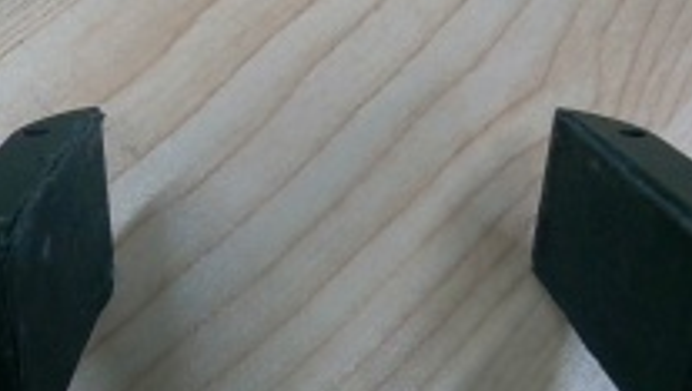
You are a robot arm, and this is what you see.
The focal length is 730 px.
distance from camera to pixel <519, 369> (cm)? 10.4 centimetres
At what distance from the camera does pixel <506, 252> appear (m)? 0.111 metres
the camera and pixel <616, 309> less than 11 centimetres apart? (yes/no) yes
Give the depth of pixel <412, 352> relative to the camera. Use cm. 10.3 centimetres
